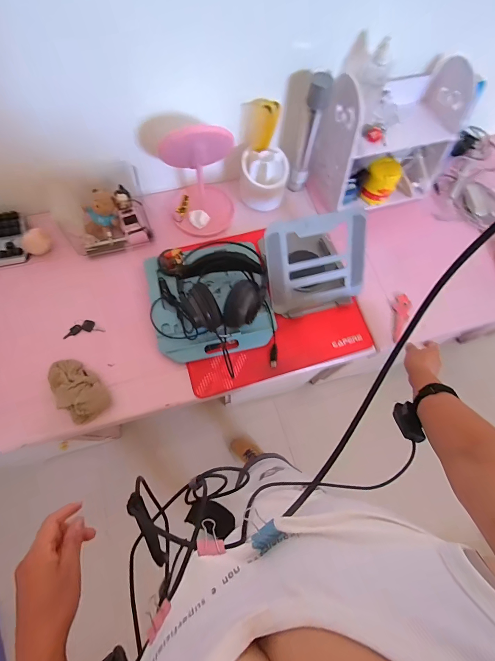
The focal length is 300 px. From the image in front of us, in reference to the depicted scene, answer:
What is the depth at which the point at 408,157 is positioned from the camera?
2.762ft

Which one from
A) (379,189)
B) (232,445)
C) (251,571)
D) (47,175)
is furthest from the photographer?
(232,445)

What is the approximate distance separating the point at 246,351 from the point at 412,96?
0.801 metres

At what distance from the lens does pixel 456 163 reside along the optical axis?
903mm

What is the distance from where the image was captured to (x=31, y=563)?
31.1 centimetres

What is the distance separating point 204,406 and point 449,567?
1.244 meters

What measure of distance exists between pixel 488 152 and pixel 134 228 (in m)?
1.172

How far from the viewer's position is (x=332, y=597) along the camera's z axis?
7.40 inches

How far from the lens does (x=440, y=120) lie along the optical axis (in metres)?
0.782

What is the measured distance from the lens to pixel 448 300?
99.6 centimetres

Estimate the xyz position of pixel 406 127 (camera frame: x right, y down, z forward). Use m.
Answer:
(0.442, -0.563, 0.842)

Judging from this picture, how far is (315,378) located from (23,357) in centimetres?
107.8

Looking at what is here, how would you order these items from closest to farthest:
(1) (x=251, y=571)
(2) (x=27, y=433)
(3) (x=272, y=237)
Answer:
(1) (x=251, y=571) → (3) (x=272, y=237) → (2) (x=27, y=433)

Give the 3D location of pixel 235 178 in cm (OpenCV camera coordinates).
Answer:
(-3.2, -41.7, 83.2)

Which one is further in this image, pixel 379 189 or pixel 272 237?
pixel 379 189

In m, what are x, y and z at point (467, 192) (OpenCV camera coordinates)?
(0.638, -0.400, 0.879)

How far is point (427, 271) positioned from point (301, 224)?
579 mm

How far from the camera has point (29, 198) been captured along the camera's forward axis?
0.736 m

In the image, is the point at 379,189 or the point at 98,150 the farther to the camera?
the point at 379,189

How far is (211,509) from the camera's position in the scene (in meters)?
0.365

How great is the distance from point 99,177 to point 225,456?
115.8 cm

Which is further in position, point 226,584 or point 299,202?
point 299,202

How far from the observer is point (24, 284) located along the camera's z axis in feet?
2.457
